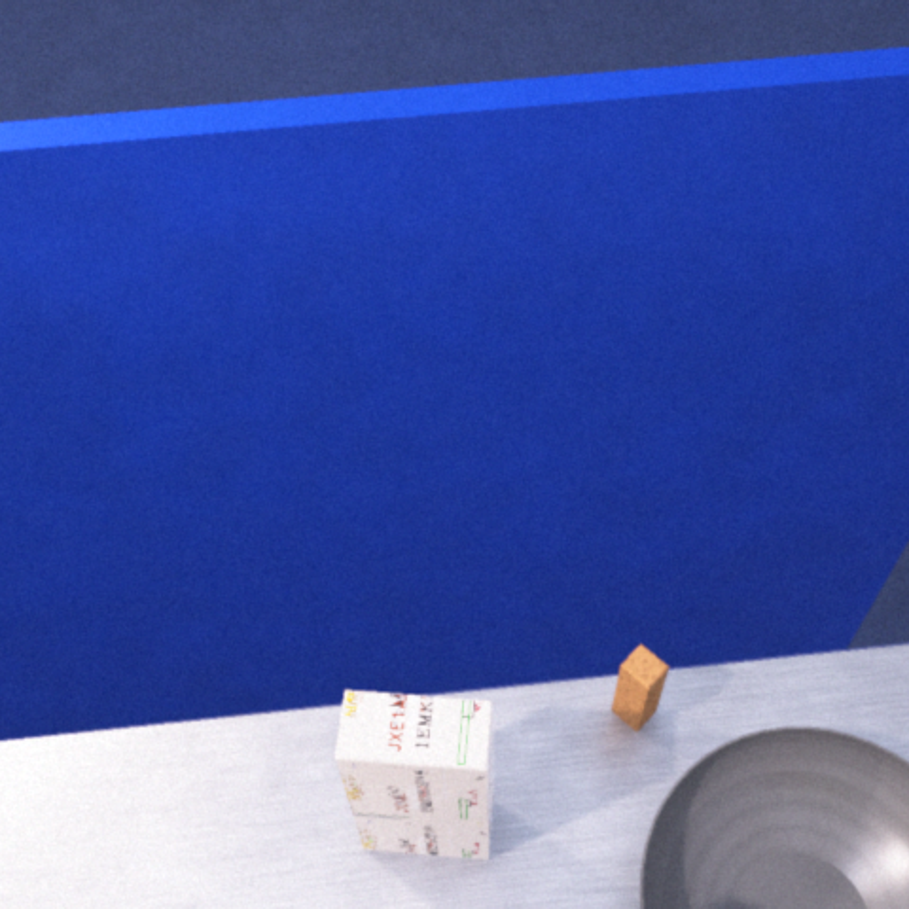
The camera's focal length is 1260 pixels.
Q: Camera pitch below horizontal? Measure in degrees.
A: 57 deg.
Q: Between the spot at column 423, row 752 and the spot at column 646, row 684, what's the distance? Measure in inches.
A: 5.2 in.
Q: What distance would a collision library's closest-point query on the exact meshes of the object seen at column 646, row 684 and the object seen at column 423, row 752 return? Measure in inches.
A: 2.9 in.
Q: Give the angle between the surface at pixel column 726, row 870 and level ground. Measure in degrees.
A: 24 deg.
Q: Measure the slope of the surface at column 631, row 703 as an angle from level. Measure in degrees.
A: 90 deg.
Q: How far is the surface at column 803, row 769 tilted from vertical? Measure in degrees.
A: 46 deg.
